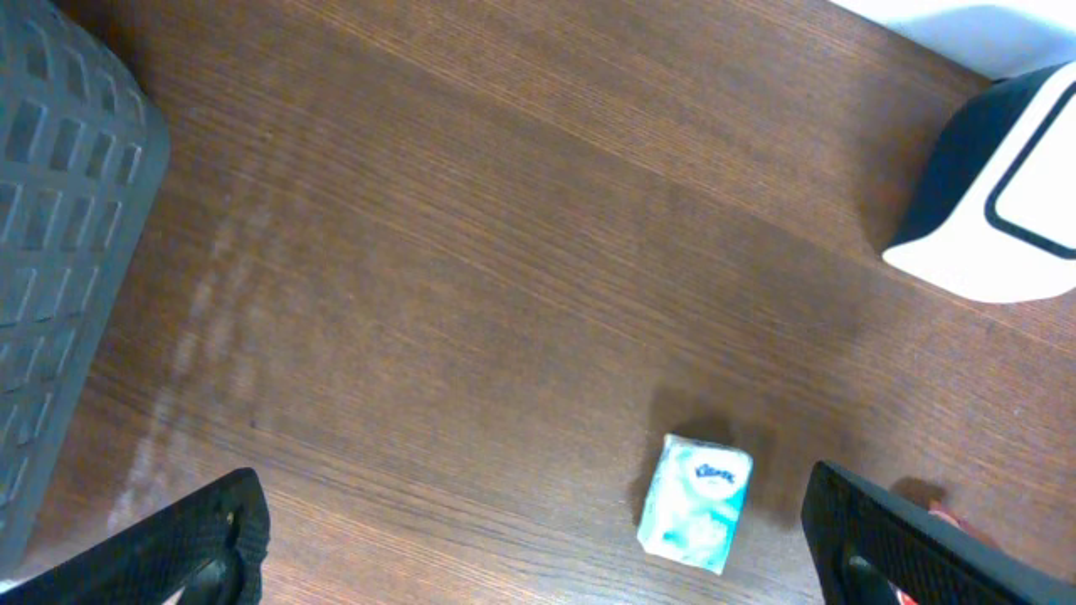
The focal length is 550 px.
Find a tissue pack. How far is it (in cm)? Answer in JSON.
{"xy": [696, 494], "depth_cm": 33.0}
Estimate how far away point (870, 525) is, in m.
0.077
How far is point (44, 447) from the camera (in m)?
0.307
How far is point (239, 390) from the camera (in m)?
0.340
